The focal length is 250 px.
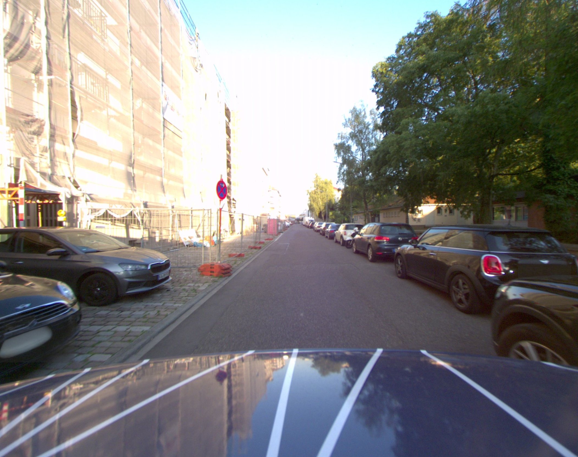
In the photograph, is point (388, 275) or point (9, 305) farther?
point (388, 275)

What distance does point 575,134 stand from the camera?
554 cm

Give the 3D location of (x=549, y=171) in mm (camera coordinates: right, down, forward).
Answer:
(11397, -2467, 10462)

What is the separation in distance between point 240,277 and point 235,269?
4.57 feet

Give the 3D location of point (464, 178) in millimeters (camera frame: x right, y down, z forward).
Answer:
(8696, -2439, 12007)

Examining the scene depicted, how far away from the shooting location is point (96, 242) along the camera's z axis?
598 cm

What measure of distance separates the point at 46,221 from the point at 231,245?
9316 mm

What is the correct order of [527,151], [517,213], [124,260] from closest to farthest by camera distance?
[124,260]
[527,151]
[517,213]

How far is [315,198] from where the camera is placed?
75.7m

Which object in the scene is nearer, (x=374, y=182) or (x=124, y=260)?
(x=124, y=260)

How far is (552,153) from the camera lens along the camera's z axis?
6076 mm

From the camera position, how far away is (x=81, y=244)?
5.40m

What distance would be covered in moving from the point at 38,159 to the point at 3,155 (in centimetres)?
251

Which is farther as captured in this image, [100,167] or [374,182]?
[374,182]

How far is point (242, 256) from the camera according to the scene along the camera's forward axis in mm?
11372

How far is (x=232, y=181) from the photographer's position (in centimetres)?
3039

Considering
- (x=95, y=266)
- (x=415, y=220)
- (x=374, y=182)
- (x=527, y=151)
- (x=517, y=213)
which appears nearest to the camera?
(x=95, y=266)

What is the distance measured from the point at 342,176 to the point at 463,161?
21.4 meters

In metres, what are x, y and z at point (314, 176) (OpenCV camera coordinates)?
(8.23, -16.29, 78.59)

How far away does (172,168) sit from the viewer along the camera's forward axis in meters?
18.2

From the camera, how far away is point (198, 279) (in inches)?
297

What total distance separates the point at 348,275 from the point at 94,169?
1165 cm

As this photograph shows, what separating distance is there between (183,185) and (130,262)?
40.6 feet
